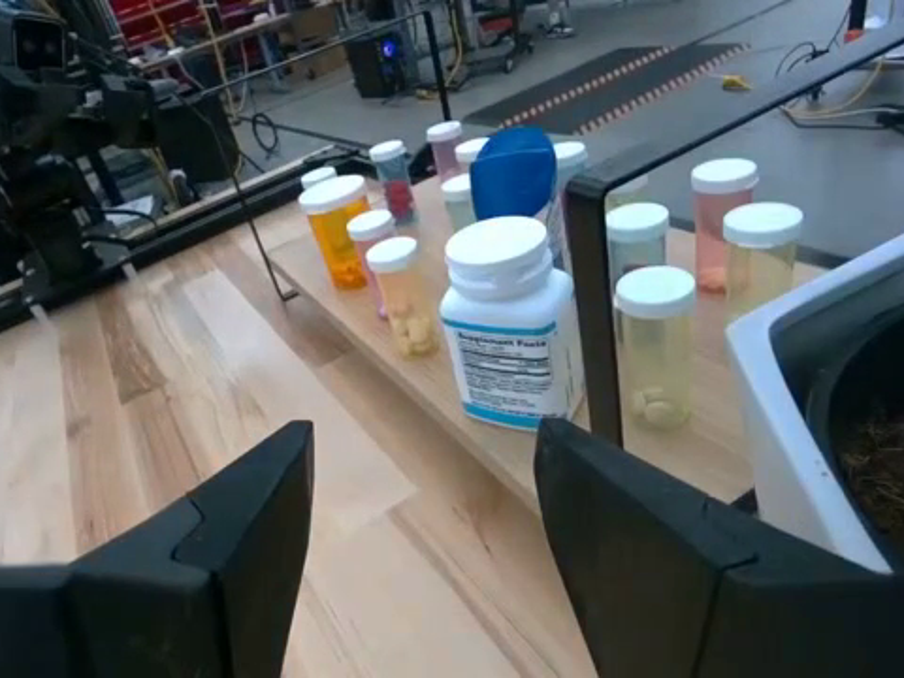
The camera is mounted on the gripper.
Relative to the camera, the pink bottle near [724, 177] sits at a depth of 27.4 cm.
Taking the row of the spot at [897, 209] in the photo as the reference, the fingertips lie below it.
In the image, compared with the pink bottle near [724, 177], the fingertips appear lower.
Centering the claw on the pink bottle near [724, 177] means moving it 15.0 cm to the right and 2.9 cm up.
